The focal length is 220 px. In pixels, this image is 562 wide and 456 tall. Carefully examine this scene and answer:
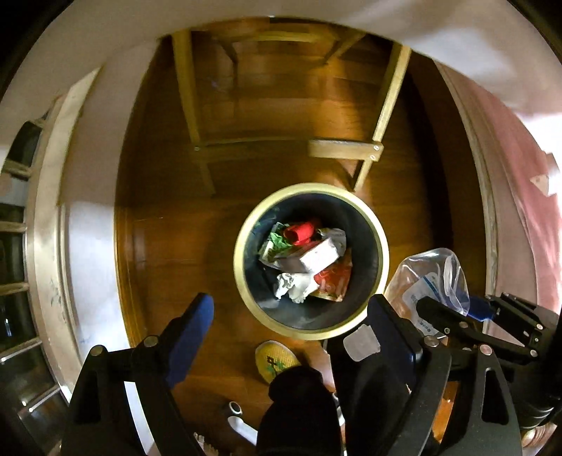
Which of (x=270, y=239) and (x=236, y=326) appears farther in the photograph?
(x=236, y=326)

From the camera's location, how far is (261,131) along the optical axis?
559 millimetres

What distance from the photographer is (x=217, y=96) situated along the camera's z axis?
0.550m

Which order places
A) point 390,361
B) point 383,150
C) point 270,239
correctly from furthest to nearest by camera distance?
1. point 383,150
2. point 270,239
3. point 390,361

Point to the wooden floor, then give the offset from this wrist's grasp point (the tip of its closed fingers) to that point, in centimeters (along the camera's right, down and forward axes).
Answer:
(176,239), offset (-29.6, -3.9, 38.9)

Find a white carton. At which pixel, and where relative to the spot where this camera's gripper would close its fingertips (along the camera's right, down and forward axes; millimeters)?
(318,255), offset (52, -9, 253)

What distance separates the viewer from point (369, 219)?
0.324m

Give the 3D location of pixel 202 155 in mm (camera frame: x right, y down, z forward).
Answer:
(-179, -176, 398)

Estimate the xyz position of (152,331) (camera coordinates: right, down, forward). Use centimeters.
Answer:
(-39.7, 26.2, 50.0)

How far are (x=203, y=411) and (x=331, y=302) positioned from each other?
1.886 ft

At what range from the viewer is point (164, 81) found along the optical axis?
52.8cm

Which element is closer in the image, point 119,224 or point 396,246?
point 119,224

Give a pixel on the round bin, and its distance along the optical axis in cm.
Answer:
(243, 274), 30.5 cm

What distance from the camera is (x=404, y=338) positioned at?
73 mm

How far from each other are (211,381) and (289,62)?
3.545 feet

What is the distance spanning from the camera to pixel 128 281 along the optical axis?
1.567 feet

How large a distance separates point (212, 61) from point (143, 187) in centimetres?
52.0

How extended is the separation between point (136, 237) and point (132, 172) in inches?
7.82

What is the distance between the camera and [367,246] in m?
0.358

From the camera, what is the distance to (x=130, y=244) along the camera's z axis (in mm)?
493
